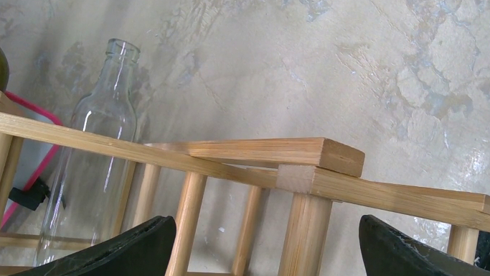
### Determine how far the end effector tips are from the rack post at <299, 268>. [mm]
49 millimetres

